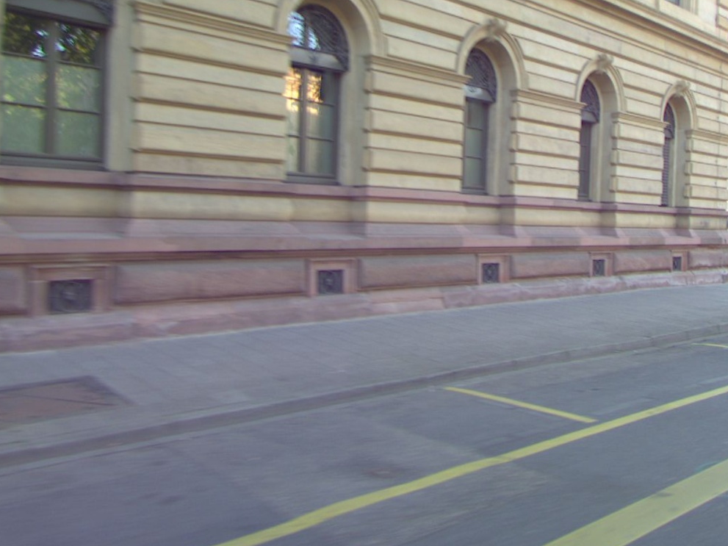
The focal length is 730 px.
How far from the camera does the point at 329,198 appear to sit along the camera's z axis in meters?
10.3

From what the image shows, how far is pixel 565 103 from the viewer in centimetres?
1340

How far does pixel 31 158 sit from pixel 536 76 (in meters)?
8.51

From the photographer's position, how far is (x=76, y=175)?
7923mm

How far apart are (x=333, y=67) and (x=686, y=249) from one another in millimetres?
10599

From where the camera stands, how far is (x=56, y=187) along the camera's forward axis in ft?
25.7

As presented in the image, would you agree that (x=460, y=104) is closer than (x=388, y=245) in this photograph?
No

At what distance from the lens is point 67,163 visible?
321 inches

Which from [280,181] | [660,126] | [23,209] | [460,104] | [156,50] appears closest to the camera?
[23,209]

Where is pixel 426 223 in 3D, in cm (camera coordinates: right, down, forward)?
(97, -74, 1112)

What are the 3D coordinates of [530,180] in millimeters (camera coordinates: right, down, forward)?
(2997, -1604, 12943)

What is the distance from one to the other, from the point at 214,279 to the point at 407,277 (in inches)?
126

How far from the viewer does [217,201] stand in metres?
8.71

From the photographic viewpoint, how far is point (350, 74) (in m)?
10.5

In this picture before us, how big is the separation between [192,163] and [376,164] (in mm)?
2897

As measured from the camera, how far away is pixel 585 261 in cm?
1383

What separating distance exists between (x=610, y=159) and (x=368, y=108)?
6.93 m

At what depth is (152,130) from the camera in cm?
813

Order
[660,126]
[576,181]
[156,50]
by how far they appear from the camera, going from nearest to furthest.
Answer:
[156,50], [576,181], [660,126]

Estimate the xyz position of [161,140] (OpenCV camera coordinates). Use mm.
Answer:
(-2268, -1437, 8197)

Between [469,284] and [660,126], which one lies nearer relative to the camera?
[469,284]

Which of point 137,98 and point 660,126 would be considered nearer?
point 137,98

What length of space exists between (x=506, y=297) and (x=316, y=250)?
3969mm
